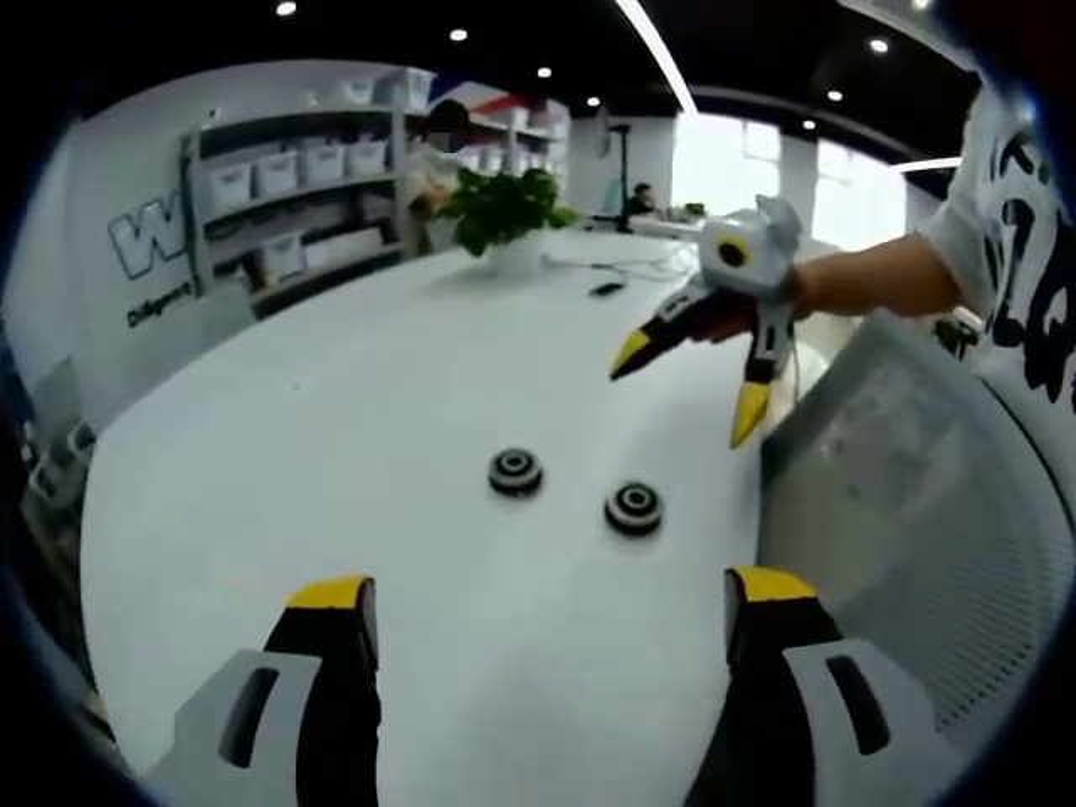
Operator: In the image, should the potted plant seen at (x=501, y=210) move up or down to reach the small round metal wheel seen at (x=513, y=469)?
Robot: down
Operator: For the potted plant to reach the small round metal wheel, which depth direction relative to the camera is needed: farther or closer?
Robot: closer
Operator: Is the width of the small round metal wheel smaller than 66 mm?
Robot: yes
